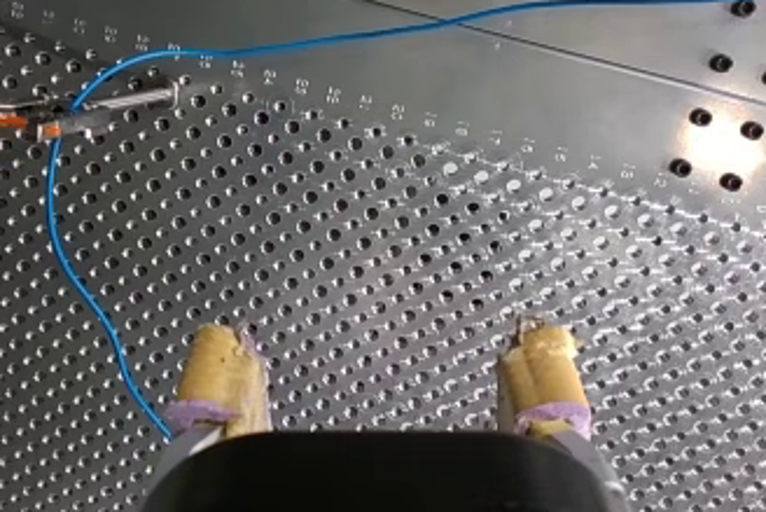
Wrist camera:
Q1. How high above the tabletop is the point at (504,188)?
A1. 0.0 centimeters

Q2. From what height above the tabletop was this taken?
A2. 42.3 centimeters

